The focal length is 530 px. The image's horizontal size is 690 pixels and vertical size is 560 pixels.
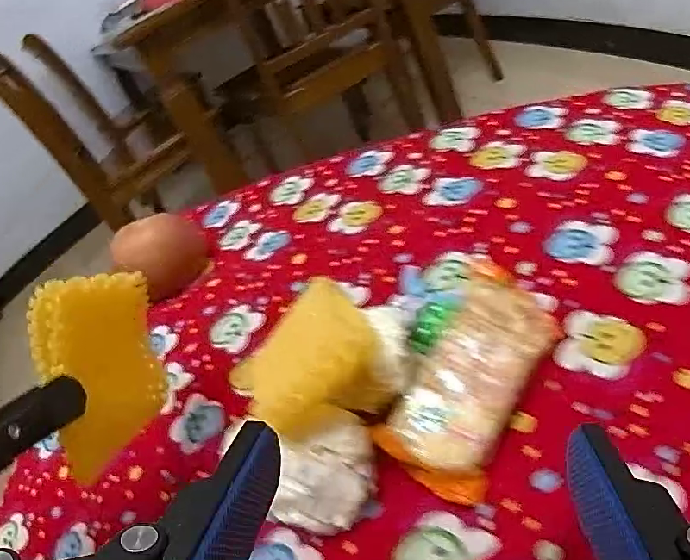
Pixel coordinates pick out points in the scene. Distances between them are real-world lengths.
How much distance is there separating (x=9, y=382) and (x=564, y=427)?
2032 millimetres

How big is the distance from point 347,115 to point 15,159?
1.522m

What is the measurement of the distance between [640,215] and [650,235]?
1.9 cm

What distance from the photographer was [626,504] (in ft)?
0.245

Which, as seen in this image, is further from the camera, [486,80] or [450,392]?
[486,80]

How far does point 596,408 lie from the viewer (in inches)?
7.77

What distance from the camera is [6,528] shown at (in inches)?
11.35

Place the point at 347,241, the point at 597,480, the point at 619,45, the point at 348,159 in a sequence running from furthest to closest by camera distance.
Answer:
the point at 619,45 → the point at 348,159 → the point at 347,241 → the point at 597,480

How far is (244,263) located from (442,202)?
154 mm

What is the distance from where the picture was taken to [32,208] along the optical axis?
219.0cm

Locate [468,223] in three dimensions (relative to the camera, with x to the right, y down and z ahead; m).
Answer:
(0.076, -0.035, 0.323)

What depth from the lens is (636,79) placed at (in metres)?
1.466

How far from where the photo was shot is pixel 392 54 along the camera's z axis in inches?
51.63

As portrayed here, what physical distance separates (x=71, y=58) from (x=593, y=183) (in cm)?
235.5

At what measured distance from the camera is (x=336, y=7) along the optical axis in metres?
1.174

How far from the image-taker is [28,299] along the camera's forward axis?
215.2 centimetres

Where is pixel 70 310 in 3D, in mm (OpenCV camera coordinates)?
(-115, 12, 201)

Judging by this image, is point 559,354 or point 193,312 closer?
point 559,354

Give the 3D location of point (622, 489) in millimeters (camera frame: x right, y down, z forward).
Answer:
(47, 37, 78)

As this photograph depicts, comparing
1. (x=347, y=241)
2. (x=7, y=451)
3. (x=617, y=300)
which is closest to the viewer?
(x=7, y=451)

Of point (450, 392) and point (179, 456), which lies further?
point (179, 456)

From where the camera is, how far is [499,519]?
0.596ft

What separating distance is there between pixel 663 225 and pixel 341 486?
0.215 m
